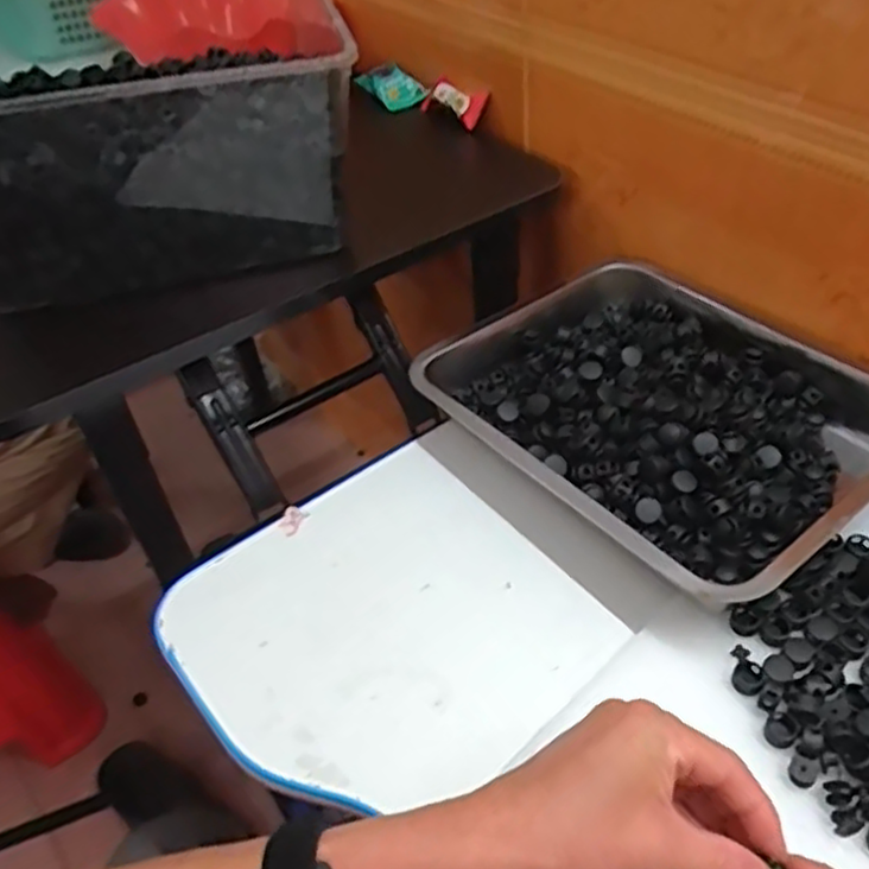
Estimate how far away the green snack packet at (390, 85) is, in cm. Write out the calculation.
Opposite edges: (353, 78), (428, 93)
Real span ≈ 7.7 cm
Span in the image = √((428 - 353)² + (93 - 78)²) = 76 px
Focal length ≈ 820 px
Depth = focal length × real span / span in the image = 820 × 7.7 / 76 = 83.1 cm
